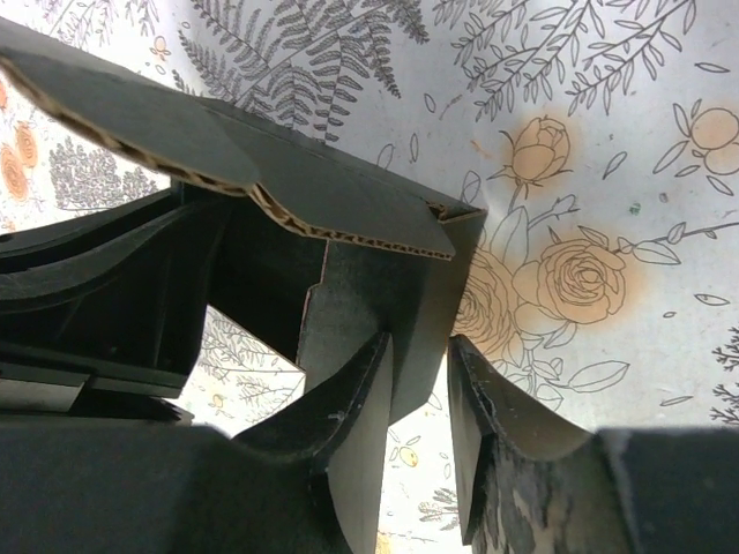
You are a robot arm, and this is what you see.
The Euclidean distance from the surface at (501, 287) to the surface at (704, 293) measures 5.8 centimeters.
The depth of the surface at (501, 287) is 15.9 centimeters.
From the lens, the surface at (469, 360) is about 11.4 centimeters away.
Looking through the camera, the surface at (390, 35) is about 16.1 centimeters away.
The nearer to the camera, of the surface at (433, 465) and the surface at (704, 293), is the surface at (704, 293).
Between the surface at (475, 262) and the surface at (642, 82), the one that comes first in depth is the surface at (642, 82).
